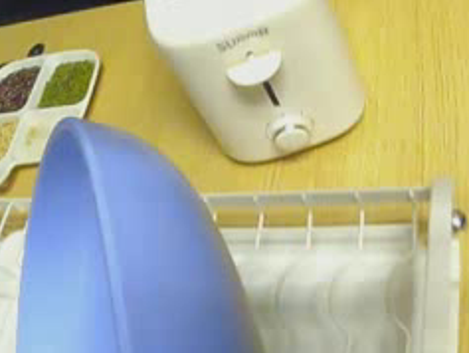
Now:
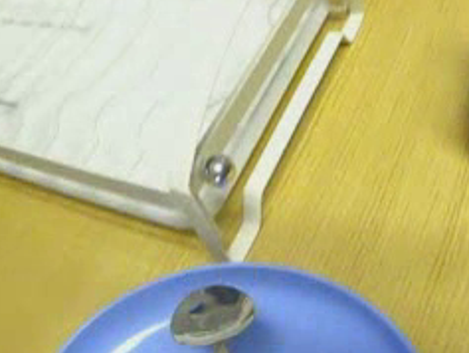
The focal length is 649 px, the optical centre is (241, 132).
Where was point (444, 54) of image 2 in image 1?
out of view
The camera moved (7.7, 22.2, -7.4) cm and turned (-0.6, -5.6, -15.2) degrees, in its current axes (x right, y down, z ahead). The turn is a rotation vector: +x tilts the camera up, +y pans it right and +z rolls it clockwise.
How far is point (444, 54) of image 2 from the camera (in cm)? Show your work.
In image 1: out of view, so can't triangulate
Depth by eye ≈ 44.4 cm
